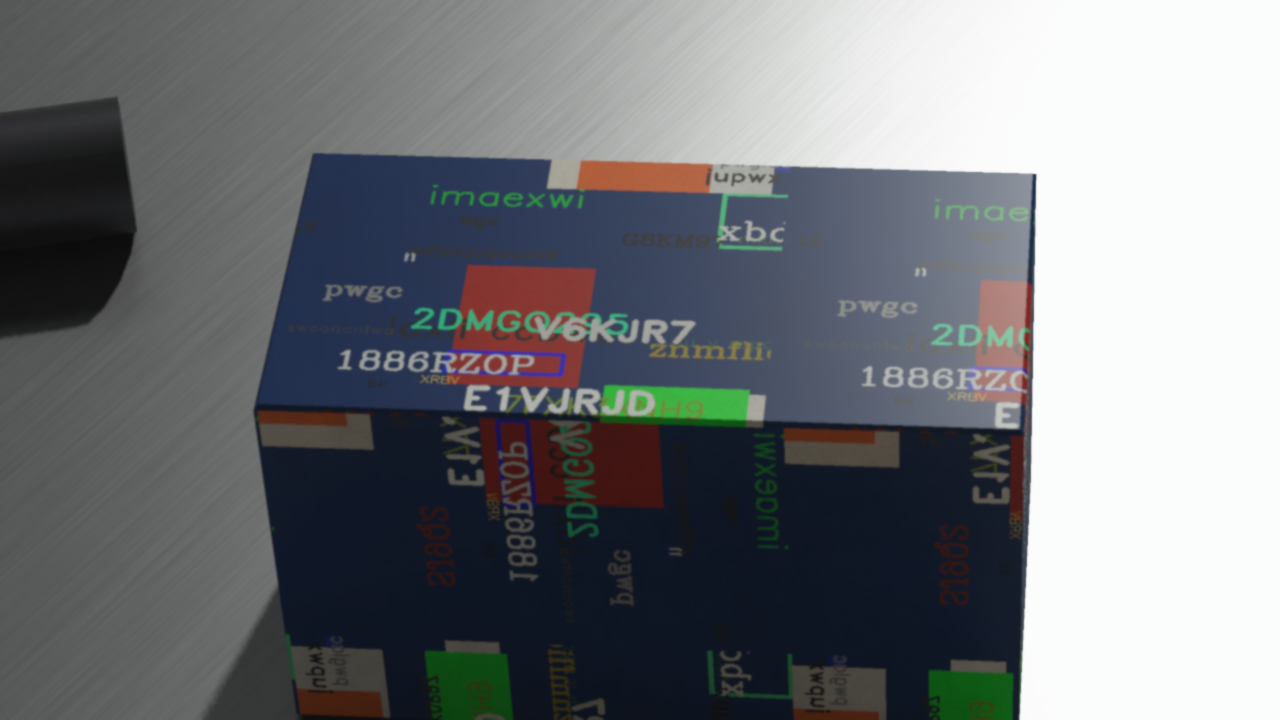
Looking at this photo, what's the depth of the box at pixel 652,440?

0.743 m.

For the surface at 306,705 and the surface at 48,10, which is farther from the camera?

That would be the surface at 48,10.

the surface at 515,586 further than 1.6 m from cam

nope

how far the box at pixel 652,440 from the surface at 404,390

Around 0.042 m, point to point.

Taking depth into account, what's the distance between the surface at 347,266 and the surface at 493,599?

Around 0.062 m.

